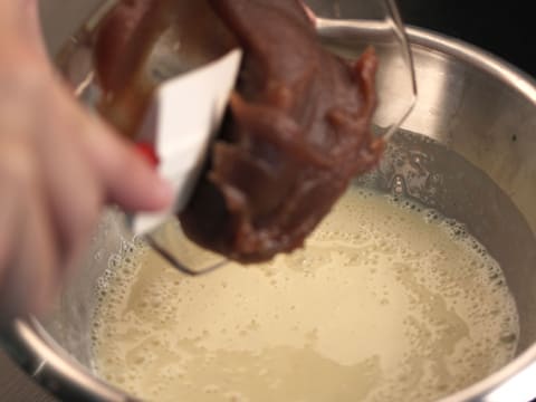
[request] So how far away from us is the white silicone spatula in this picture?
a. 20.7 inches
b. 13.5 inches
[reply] a
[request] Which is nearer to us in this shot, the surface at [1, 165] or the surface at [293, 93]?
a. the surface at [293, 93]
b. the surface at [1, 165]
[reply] b
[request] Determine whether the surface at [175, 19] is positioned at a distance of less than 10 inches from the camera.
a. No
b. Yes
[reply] a
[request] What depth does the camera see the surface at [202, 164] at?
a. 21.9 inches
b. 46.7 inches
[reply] a
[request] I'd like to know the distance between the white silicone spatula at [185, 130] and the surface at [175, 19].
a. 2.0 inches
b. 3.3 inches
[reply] b
